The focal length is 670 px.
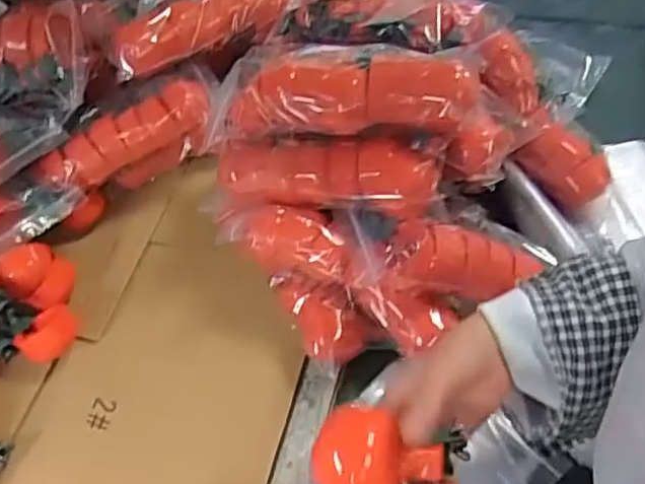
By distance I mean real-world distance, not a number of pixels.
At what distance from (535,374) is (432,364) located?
0.082m

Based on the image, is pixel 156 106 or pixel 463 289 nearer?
pixel 463 289

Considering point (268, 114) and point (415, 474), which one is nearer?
point (415, 474)

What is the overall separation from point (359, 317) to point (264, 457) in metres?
0.174

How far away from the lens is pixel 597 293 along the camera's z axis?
466mm

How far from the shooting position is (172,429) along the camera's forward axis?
0.697m

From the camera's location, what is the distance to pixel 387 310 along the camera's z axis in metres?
0.644

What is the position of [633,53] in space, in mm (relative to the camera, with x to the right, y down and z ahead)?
(419, -254, 912)

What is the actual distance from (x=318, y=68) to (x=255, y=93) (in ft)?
0.210

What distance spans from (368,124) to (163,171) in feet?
1.115

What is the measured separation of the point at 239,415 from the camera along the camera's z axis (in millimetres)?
696

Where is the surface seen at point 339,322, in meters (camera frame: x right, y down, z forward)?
(0.016, 0.080, 0.665)

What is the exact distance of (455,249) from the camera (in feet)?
1.966

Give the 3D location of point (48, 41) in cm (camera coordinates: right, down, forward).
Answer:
(-30.9, -22.6, 74.9)

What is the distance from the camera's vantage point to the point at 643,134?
0.846 m

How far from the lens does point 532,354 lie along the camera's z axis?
0.461 metres

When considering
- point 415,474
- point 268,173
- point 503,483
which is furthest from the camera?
point 268,173

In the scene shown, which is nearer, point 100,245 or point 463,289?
point 463,289

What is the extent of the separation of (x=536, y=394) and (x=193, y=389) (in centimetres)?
37.0

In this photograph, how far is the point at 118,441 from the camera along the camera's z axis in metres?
0.684

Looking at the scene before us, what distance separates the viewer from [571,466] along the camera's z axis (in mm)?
585

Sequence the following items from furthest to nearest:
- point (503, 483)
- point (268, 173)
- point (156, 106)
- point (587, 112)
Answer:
point (587, 112), point (156, 106), point (268, 173), point (503, 483)

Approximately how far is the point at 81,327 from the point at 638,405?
572 millimetres
